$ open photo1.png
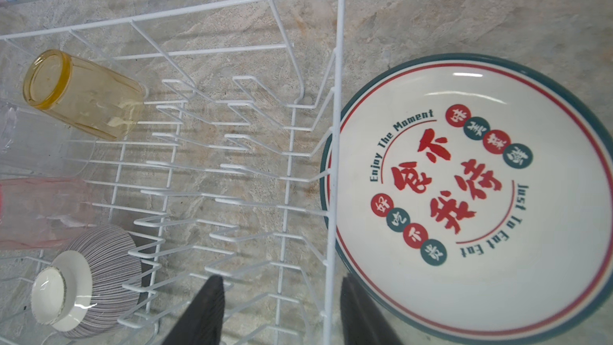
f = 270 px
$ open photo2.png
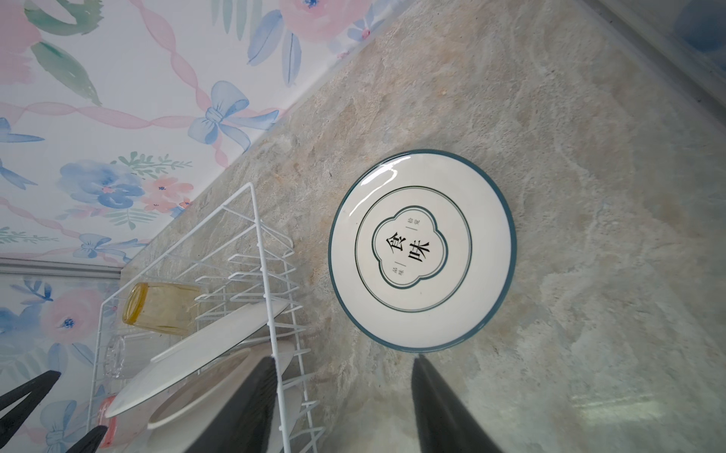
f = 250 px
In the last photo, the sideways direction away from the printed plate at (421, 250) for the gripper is left.
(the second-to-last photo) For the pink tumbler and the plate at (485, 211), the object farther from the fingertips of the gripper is the pink tumbler.
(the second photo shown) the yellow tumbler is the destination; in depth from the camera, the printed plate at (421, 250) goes farther
